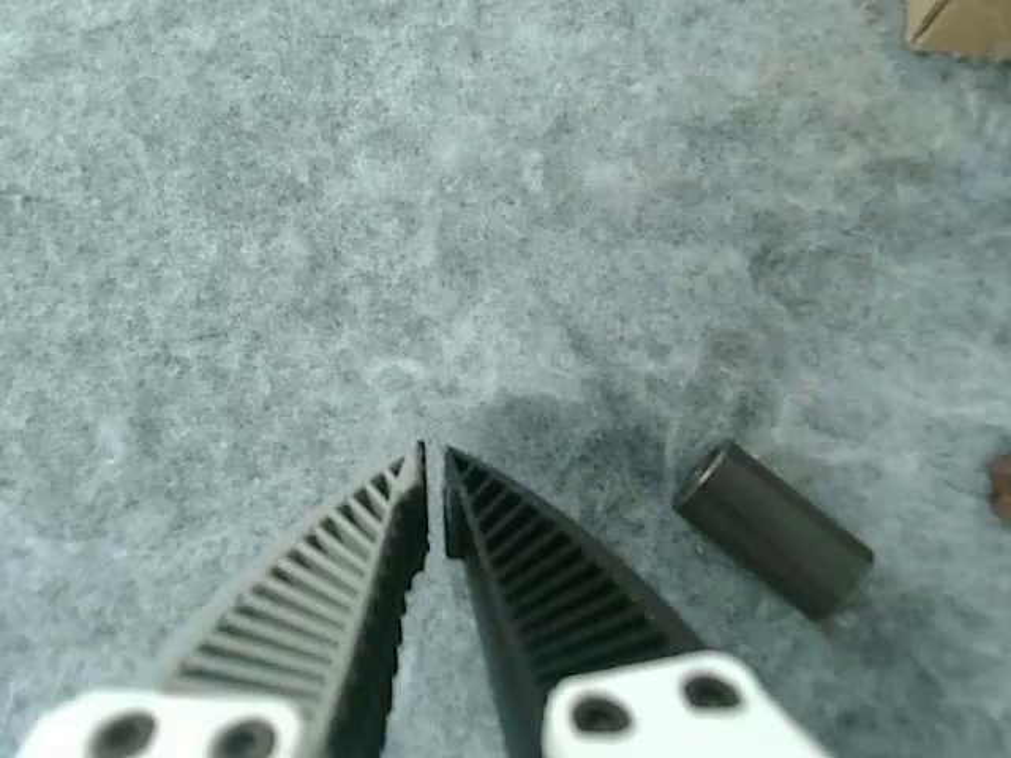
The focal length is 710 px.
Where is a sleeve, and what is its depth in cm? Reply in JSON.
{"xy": [773, 529], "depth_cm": 12.6}
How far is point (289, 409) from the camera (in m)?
0.15
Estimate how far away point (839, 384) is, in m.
0.14
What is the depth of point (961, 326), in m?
0.14
